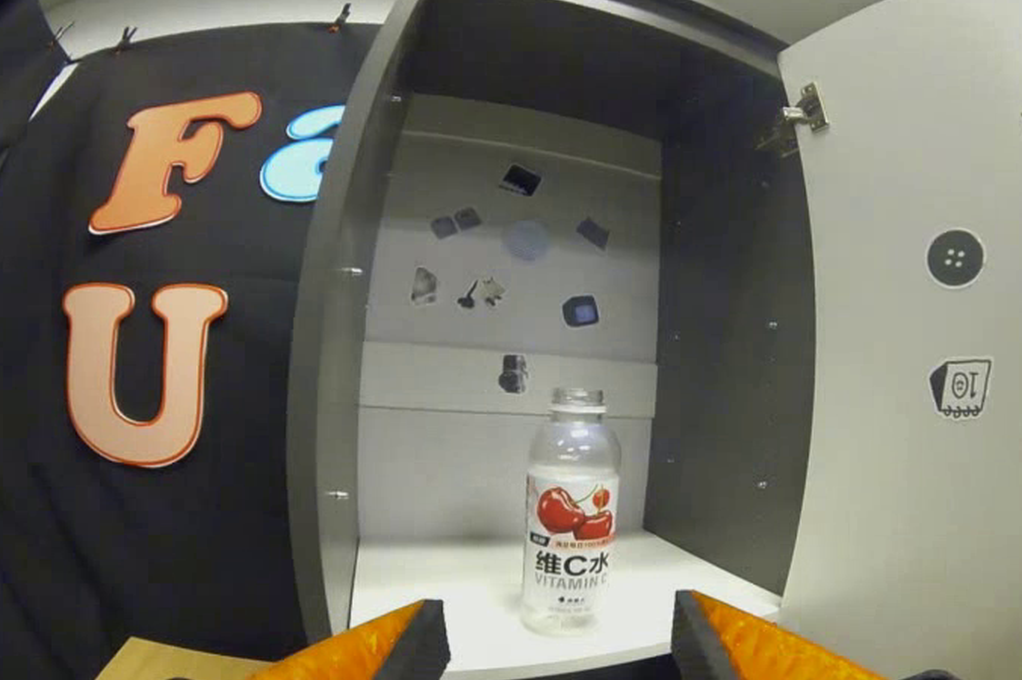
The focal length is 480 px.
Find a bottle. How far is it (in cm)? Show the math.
Location: (576, 448)
Opposite edges: (527, 508), (616, 515)
Size in pixels = √((616 − 527)² + (515 − 508)²) = 89 px
Physical size ≈ 2.5 cm
Depth = focal length × physical size ÷ size in pixels = 480 × 2.5 ÷ 89 = 13.5 cm
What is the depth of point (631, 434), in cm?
26.6
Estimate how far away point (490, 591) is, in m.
0.170
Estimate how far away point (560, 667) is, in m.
0.120
